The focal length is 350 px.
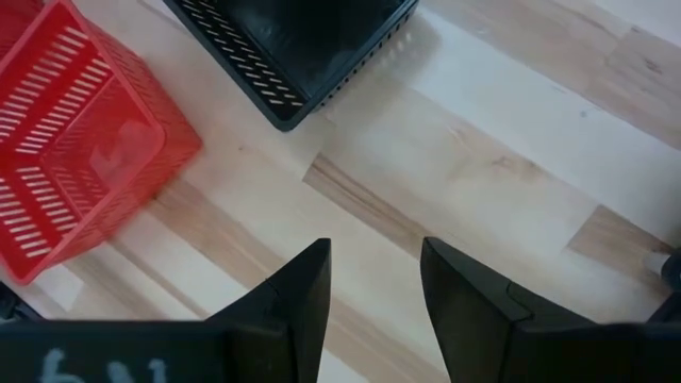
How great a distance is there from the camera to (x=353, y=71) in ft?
0.713

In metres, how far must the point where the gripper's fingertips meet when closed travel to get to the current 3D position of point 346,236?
0.121

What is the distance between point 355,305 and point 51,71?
0.258 meters

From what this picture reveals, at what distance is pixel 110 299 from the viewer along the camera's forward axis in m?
0.278

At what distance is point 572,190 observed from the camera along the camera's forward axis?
0.645ft

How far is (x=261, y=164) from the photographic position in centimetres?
24.0

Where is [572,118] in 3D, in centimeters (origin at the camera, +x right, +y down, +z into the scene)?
(13.0, -4.3, 19.4)

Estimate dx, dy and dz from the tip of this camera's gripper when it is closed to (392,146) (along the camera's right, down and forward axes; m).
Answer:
(0.020, -0.048, 0.109)

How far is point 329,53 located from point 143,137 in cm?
15.5

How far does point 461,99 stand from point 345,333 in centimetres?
17.0

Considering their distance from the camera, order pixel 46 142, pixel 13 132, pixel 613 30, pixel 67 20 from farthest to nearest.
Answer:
1. pixel 46 142
2. pixel 13 132
3. pixel 67 20
4. pixel 613 30

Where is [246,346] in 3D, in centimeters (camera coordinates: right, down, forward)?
(-1.2, 1.8, 4.1)

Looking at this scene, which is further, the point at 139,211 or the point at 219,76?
the point at 139,211

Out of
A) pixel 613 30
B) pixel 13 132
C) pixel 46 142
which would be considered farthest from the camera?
pixel 46 142

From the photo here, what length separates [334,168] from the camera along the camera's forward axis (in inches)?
8.99

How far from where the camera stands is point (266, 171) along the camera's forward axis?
0.786 ft

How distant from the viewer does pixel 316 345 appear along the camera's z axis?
81 millimetres

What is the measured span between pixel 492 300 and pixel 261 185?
0.198 m

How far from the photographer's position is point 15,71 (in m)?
0.216

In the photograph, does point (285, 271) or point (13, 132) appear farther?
point (13, 132)

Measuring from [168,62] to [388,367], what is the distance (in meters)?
0.266

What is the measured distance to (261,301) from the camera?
6.5 centimetres

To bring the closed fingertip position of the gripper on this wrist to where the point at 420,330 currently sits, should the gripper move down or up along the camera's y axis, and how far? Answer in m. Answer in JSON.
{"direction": "down", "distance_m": 0.070}

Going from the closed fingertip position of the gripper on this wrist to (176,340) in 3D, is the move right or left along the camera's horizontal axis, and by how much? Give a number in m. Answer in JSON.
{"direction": "left", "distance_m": 0.028}

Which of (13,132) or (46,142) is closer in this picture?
(13,132)

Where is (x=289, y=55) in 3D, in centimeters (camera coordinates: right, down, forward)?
(-3.6, -9.2, 23.0)

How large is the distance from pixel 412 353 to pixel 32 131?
319 millimetres
